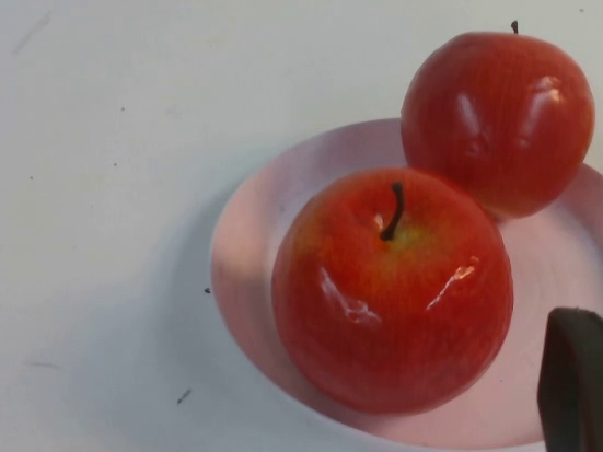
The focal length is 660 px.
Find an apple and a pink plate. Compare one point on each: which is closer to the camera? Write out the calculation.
Apple: pixel (392, 285), depth ≈ 18.8 cm
Pink plate: pixel (589, 252), depth ≈ 29.0 cm
Comparison: 18.8 < 29.0
Answer: apple
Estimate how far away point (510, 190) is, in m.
0.260
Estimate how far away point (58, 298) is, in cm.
27.8
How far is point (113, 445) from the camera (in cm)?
22.8
